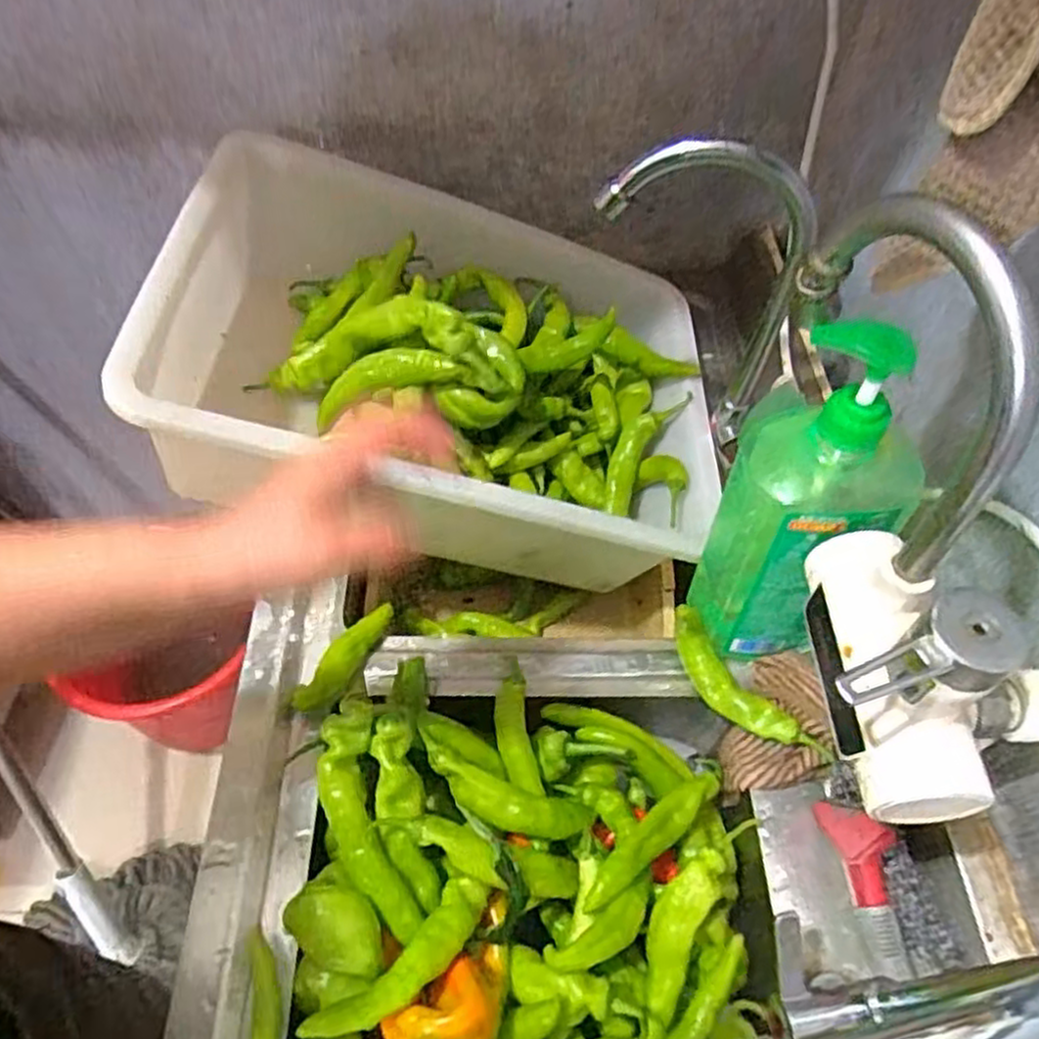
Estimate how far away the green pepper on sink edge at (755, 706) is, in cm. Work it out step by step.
Edges: (677, 607), (826, 759)
Actual size ≈ 15.6 cm
Size in the image = √((826 - 677)² + (759 - 607)²) = 213 px
Focal length ≈ 760 px
Distance = focal length · actual size / size in the image = 760 · 15.6 / 213 = 55.7 cm
